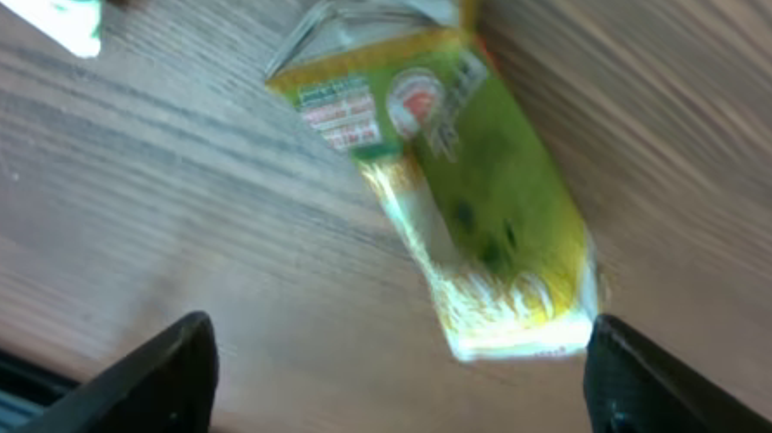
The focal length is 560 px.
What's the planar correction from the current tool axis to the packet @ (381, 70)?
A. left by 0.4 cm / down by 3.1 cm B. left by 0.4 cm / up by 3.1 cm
B
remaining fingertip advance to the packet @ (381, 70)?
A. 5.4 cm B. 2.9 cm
A
